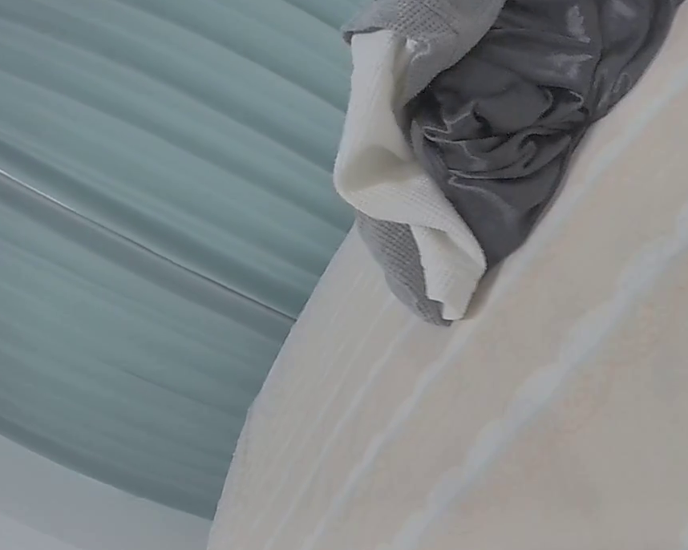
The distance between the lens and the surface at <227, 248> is 1.68 meters.
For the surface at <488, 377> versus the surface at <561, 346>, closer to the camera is the surface at <561, 346>.
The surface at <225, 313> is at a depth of 1.80 meters.
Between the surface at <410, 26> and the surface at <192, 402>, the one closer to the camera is the surface at <410, 26>.
